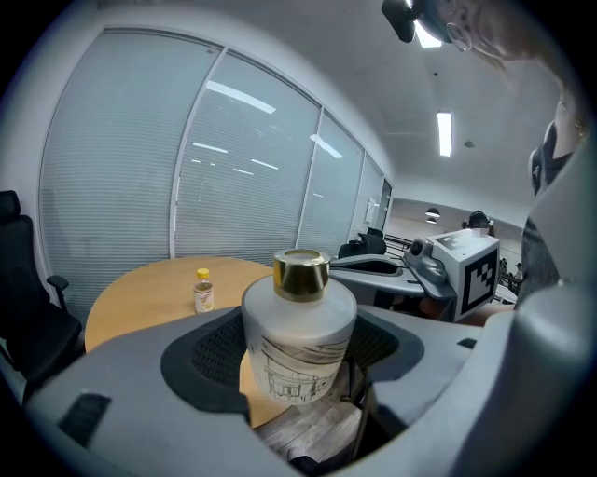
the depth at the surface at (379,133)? 209.4cm
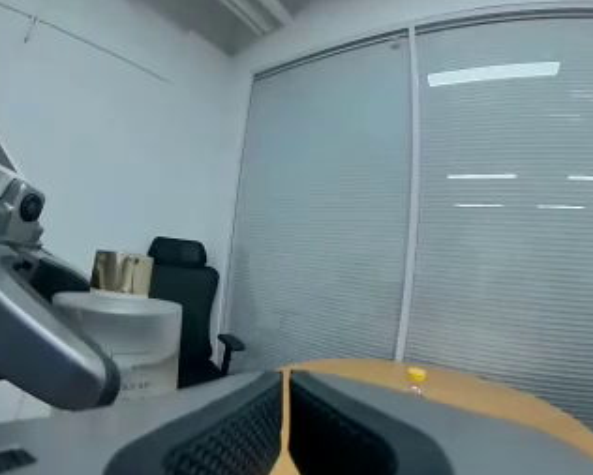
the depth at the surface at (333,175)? 140.5cm
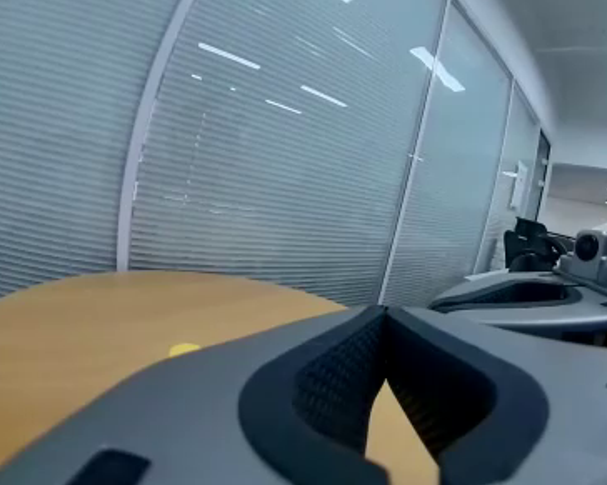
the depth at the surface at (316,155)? 89.0cm
